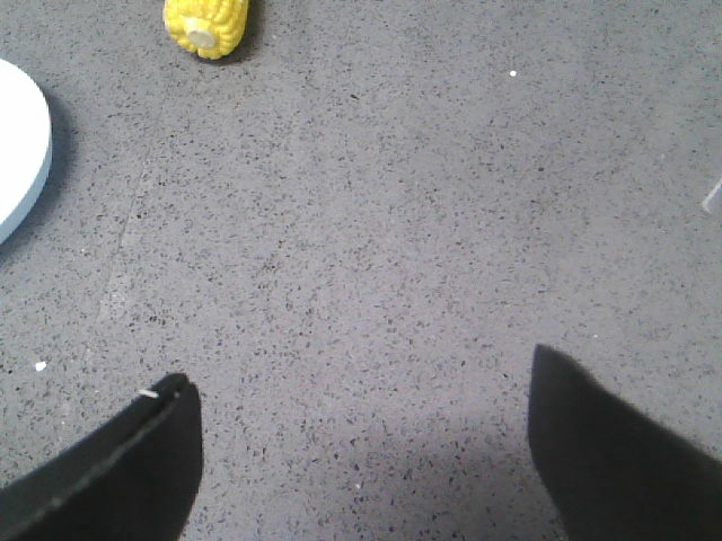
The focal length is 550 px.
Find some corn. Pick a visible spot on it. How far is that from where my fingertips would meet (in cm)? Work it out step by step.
Where the fingertips would meet: at (371, 409), depth ~ 11.7 cm
Corn: at (207, 27), depth ~ 35.1 cm
Ahead = object depth - fingertip depth = 35.1 - 11.7 = 23.4 cm
Right of the fingertips ~ -9.7 cm
Down from the fingertips ~ -17.6 cm
Distance = sqrt(ahead**2 + right**2 + down**2) = sqrt(23.4**2 + (-9.7)**2 + (-17.6)**2) = 30.8 cm
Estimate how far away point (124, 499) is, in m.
0.083
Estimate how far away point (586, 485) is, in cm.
9.4
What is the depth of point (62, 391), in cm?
26.7
